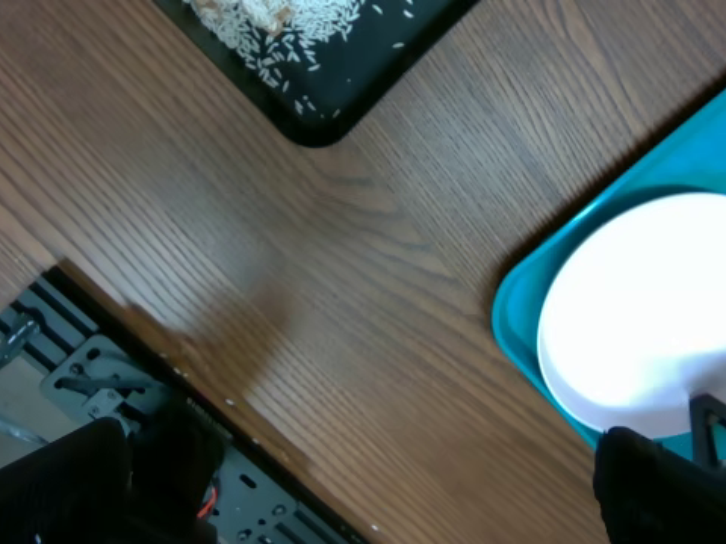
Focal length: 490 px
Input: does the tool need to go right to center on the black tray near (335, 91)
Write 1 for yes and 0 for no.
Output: 0
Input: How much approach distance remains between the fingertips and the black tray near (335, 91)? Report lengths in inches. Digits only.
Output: 9.8
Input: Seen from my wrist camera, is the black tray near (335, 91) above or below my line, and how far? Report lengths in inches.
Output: 1.6 up
